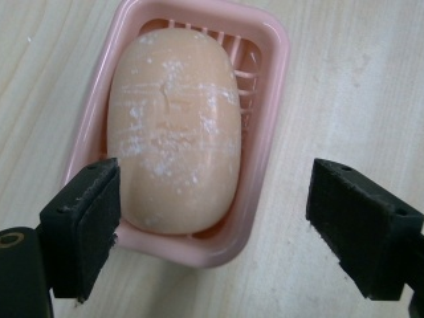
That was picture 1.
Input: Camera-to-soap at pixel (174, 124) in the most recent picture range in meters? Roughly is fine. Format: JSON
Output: {"answer_m": 0.11}
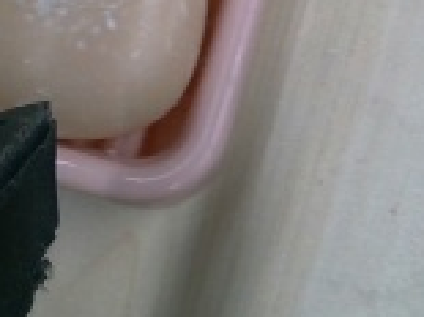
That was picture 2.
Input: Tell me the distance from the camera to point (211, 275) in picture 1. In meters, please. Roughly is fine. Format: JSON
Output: {"answer_m": 0.15}
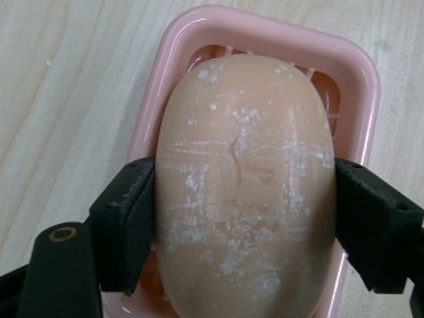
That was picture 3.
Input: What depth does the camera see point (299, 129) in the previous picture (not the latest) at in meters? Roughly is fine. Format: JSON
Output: {"answer_m": 0.16}
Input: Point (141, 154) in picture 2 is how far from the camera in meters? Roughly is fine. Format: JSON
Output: {"answer_m": 0.14}
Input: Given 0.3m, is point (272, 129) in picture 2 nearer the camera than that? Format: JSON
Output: {"answer": true}
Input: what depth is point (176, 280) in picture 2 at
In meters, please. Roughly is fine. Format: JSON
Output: {"answer_m": 0.16}
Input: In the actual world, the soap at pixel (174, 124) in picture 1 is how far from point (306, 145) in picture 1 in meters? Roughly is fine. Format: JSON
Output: {"answer_m": 0.09}
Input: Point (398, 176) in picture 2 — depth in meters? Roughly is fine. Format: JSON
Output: {"answer_m": 0.16}
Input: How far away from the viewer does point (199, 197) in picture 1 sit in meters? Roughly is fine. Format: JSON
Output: {"answer_m": 0.11}
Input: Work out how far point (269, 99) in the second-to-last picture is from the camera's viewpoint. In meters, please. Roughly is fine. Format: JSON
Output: {"answer_m": 0.16}
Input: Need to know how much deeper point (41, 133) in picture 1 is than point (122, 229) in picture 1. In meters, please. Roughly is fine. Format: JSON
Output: {"answer_m": 0.03}
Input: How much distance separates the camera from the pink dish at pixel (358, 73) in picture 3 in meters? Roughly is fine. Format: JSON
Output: {"answer_m": 0.11}
